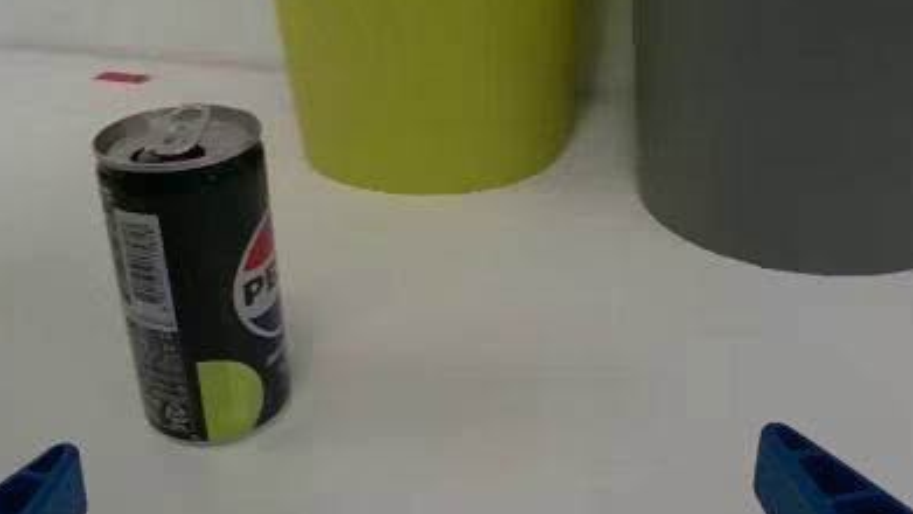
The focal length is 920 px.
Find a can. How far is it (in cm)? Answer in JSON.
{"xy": [190, 223], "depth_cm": 27.4}
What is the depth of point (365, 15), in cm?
44.4
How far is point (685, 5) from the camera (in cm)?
38.4
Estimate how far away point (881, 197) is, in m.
0.38
